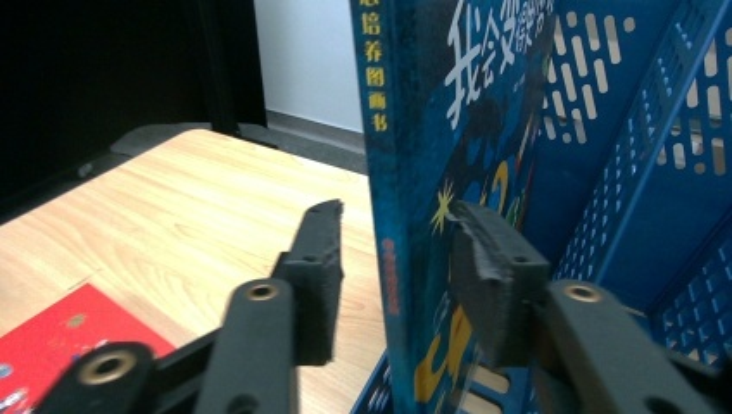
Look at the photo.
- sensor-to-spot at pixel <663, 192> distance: 26.2 cm
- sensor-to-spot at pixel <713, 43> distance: 21.3 cm
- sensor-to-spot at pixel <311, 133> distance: 180.2 cm
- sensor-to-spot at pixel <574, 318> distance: 6.2 cm
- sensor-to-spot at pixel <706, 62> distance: 21.8 cm
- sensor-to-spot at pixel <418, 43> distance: 6.6 cm
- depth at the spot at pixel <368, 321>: 31.3 cm
